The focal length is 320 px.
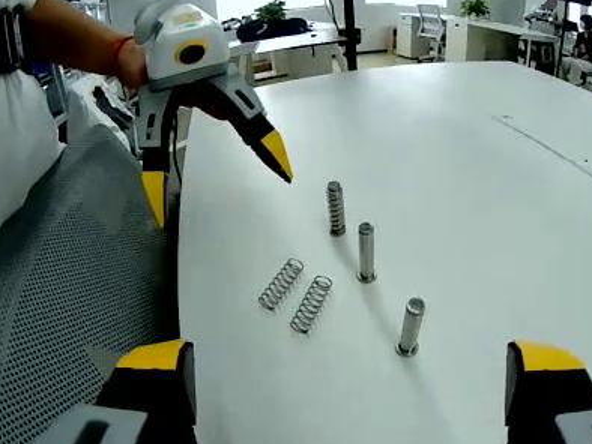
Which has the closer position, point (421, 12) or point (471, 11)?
point (471, 11)

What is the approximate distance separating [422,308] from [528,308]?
124 millimetres

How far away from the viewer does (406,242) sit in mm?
297

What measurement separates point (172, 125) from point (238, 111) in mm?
64

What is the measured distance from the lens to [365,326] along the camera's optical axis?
23.4 cm

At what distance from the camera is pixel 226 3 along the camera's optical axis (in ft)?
11.98

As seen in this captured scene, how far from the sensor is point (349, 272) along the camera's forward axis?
0.28 m

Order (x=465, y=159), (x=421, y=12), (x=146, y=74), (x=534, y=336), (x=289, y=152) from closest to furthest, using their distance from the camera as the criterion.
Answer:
1. (x=534, y=336)
2. (x=146, y=74)
3. (x=465, y=159)
4. (x=289, y=152)
5. (x=421, y=12)

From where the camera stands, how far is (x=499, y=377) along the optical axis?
0.17 m

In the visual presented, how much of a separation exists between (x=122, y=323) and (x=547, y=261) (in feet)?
1.32

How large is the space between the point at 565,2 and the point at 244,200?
399.6cm

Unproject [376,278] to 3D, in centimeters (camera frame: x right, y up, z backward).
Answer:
(6.9, -5.0, -27.0)

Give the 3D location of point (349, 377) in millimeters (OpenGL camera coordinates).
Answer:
(34, -111, -204)

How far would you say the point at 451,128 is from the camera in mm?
484

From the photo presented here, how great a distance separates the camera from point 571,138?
41.2cm

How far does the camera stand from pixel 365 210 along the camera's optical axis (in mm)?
345

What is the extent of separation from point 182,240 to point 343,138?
29.7 cm

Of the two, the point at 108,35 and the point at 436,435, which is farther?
the point at 108,35

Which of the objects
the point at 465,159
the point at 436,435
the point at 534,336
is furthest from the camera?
the point at 465,159

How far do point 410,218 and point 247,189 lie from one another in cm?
21.1

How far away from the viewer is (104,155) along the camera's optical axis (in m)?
0.33

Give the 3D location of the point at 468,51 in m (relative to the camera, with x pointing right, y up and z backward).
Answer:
(2.022, 2.083, -3.036)

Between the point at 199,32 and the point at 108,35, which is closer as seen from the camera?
the point at 199,32
